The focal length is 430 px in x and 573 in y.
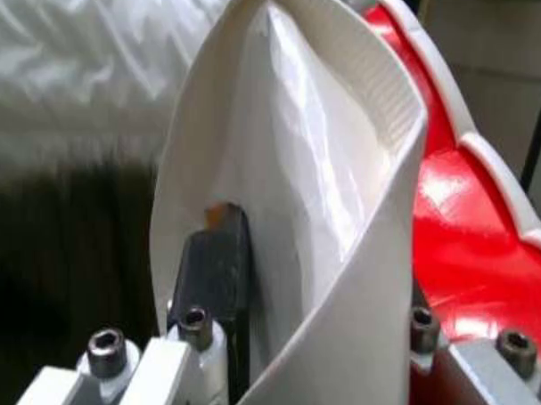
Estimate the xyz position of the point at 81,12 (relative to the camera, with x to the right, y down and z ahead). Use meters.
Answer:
(-0.233, -0.175, 0.520)

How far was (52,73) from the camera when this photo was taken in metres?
0.513

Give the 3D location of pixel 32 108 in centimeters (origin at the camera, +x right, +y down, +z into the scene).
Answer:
(-29.5, -8.8, 51.7)

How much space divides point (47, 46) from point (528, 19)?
1.024 meters

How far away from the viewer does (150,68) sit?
582mm

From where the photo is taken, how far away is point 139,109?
1.926 feet

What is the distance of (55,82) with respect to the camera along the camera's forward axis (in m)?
0.518

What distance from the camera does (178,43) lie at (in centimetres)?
60.4

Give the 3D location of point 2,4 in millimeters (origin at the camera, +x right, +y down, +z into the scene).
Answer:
(-303, -167, 472)

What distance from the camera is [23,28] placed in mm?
487

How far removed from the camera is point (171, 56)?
23.64 inches

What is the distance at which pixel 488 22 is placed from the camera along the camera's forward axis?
109.5cm

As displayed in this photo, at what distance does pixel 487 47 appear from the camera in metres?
1.094
